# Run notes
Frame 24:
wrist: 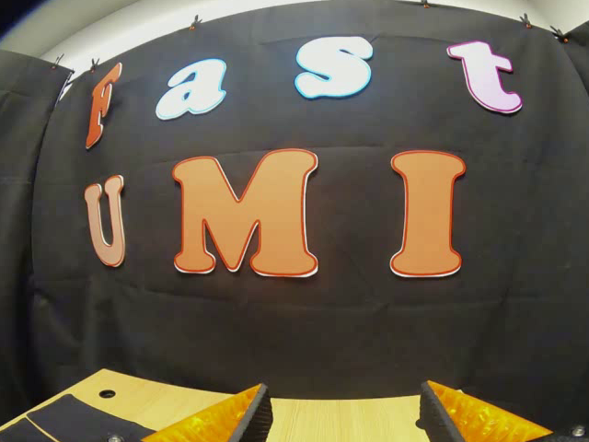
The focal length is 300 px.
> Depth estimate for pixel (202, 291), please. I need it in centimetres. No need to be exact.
69 centimeters.
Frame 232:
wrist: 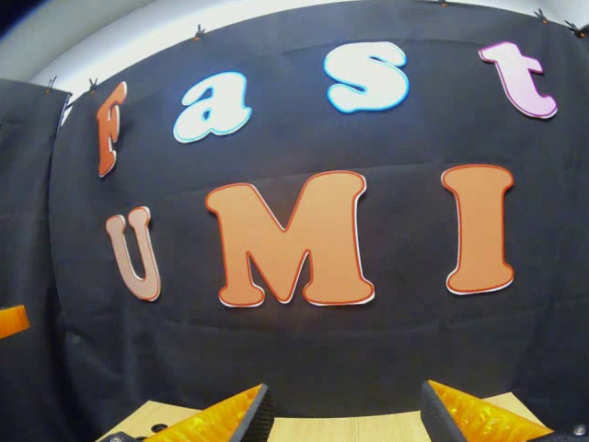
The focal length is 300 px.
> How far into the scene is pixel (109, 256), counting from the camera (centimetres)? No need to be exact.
84 centimeters.
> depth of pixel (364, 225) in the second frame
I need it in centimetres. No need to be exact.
59 centimeters.
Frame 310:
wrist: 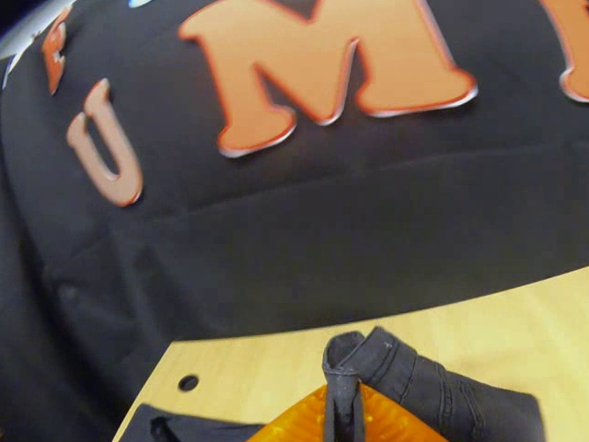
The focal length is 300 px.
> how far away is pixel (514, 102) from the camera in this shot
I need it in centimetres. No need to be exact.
35 centimeters.
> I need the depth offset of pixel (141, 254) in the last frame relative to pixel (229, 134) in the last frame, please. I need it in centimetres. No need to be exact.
22 centimeters.
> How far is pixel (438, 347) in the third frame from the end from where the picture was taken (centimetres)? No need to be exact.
60 centimeters.
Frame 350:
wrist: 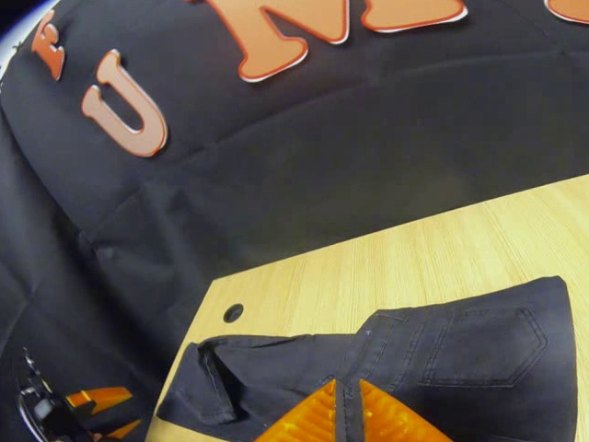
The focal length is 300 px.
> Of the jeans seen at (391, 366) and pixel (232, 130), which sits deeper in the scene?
Pixel (232, 130).
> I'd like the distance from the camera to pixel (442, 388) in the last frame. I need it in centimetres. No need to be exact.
22 centimeters.
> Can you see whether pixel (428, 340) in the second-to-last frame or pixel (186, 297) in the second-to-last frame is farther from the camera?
Pixel (186, 297) in the second-to-last frame.
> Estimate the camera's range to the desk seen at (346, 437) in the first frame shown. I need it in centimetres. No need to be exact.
46 centimeters.
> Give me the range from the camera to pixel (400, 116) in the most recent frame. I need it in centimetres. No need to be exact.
42 centimeters.
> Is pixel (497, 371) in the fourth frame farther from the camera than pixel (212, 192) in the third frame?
Nope.
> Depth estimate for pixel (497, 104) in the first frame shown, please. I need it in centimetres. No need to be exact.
55 centimeters.
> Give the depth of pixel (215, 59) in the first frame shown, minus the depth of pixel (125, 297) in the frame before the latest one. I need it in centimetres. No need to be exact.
-14 centimeters.
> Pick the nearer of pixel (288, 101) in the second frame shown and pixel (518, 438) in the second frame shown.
Pixel (518, 438) in the second frame shown.
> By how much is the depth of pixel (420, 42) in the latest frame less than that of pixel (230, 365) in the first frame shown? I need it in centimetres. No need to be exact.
34 centimeters.
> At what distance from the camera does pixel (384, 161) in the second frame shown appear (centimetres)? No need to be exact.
58 centimeters.
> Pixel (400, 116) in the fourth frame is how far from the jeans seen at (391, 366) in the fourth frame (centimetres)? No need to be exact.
41 centimeters.
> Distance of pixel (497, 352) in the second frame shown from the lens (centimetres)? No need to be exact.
53 centimeters.
